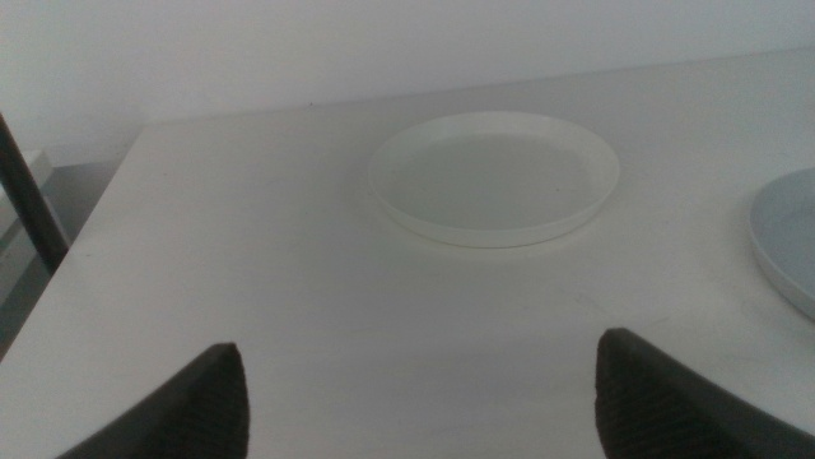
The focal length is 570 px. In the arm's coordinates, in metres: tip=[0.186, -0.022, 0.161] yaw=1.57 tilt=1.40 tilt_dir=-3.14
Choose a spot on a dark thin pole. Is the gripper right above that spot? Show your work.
Dark thin pole: at (18, 182)
Going straight down, the gripper lands: below the image
Offset right in the image ≈ -0.274 m
Offset up in the image ≈ 0.274 m
Image right, in the arm's axes = (cos(yaw), sin(yaw)) = (cos(1.57), sin(1.57)) = (0.001, 1.000)
Image up, in the arm's axes = (-sin(yaw), cos(yaw)) = (-1.000, 0.001)
Move = offset right × image right + offset up × image up = -0.274 × (0.001, 1.000) + 0.274 × (-1.000, 0.001) = (-0.274, -0.274) m
Target = tip + move = (0.186, -0.022) + (-0.274, -0.274) = (-0.088, -0.296) m
Distance to move = √((-0.274)² + (-0.274)²) = 0.387 m
Lined up (within 0.02 m)? 0.387 ≥ 0.02, so no
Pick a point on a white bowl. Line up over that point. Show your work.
White bowl: at (493, 179)
Going straight down, the gripper lands: below the image
Offset right in the image ≈ 0.058 m
Offset up in the image ≈ 0.318 m
Image right, in the arm's axes = (cos(yaw), sin(yaw)) = (cos(1.57), sin(1.57)) = (0.001, 1.000)
Image up, in the arm's axes = (-sin(yaw), cos(yaw)) = (-1.000, 0.001)
Move = offset right × image right + offset up × image up = 0.058 × (0.001, 1.000) + 0.318 × (-1.000, 0.001) = (-0.318, 0.058) m
Target = tip + move = (0.186, -0.022) + (-0.318, 0.058) = (-0.132, 0.036) m
Distance to move = √((-0.318)² + 0.058²) = 0.323 m
Lined up before moving (within 0.02 m)? 0.323 ≥ 0.02, so no
